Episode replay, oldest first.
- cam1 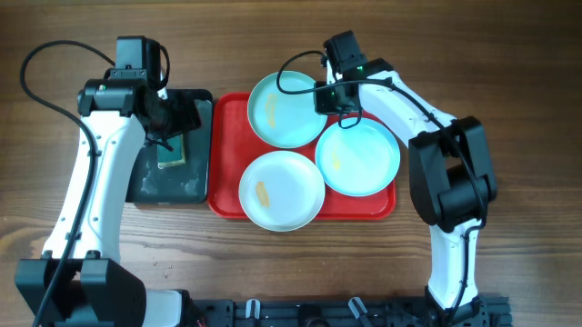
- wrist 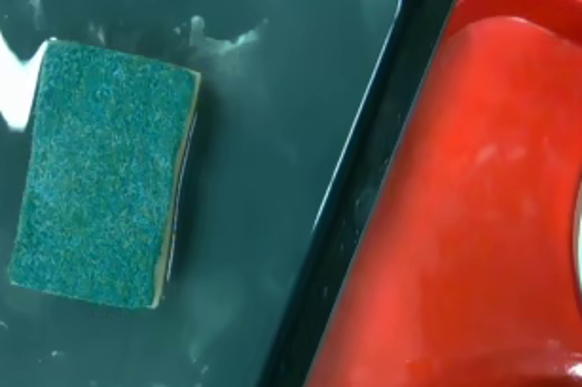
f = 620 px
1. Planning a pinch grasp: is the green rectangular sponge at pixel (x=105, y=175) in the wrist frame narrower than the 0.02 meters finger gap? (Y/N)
N
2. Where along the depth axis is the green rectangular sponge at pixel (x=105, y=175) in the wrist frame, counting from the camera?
0.218 meters
